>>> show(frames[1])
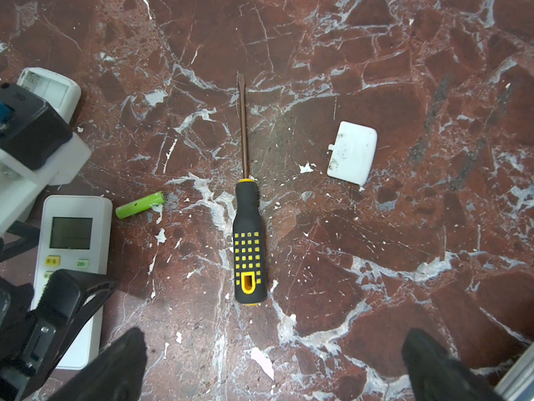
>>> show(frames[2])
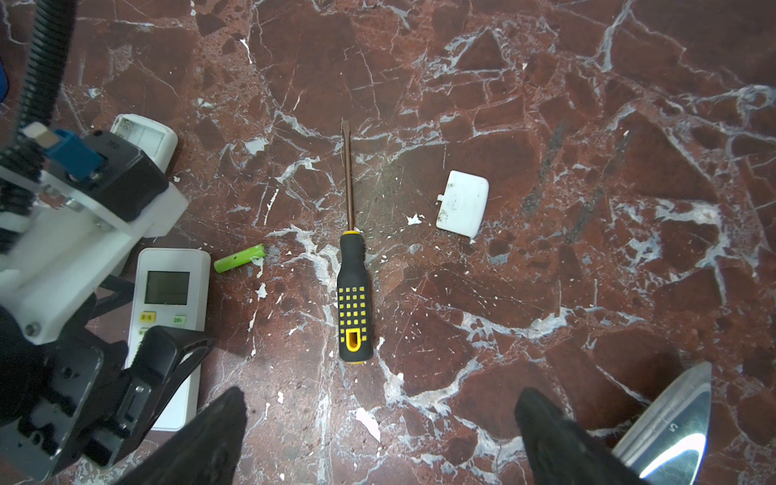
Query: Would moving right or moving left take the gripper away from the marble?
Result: left
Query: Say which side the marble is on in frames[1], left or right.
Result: right
